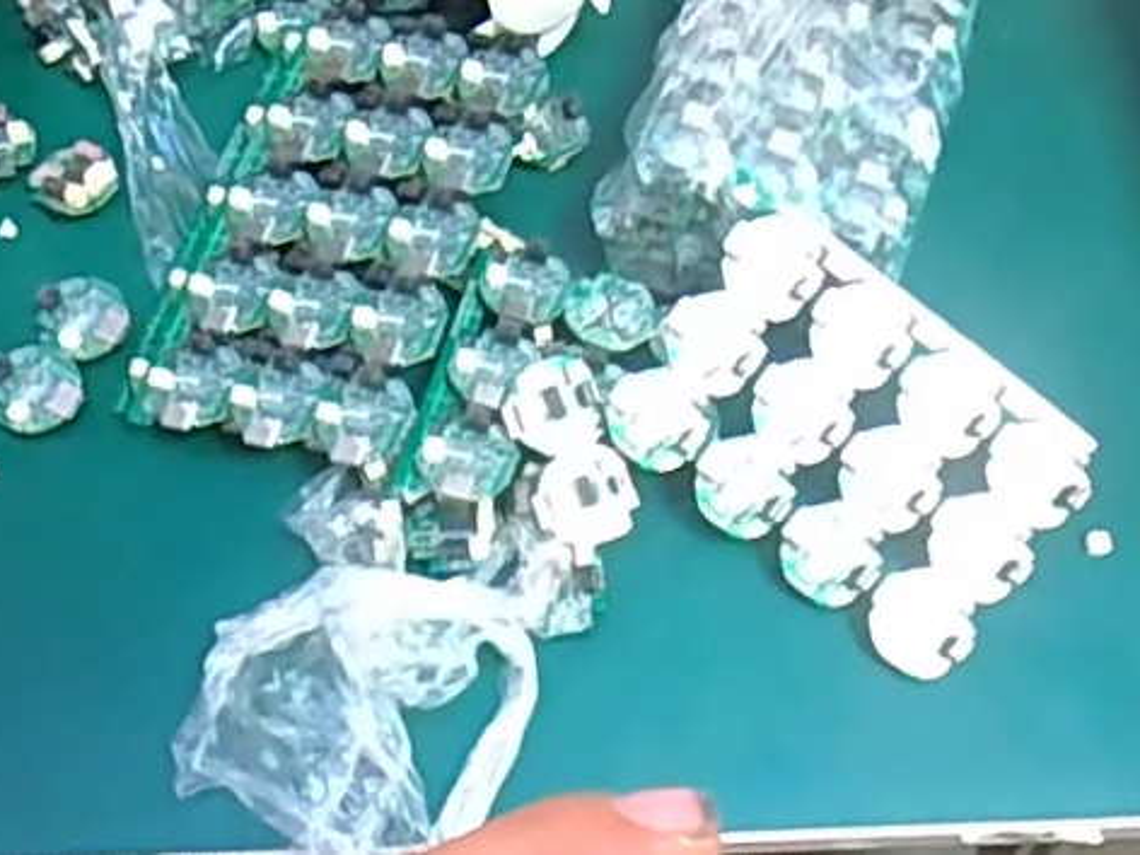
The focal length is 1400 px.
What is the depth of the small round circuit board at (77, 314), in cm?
38.0
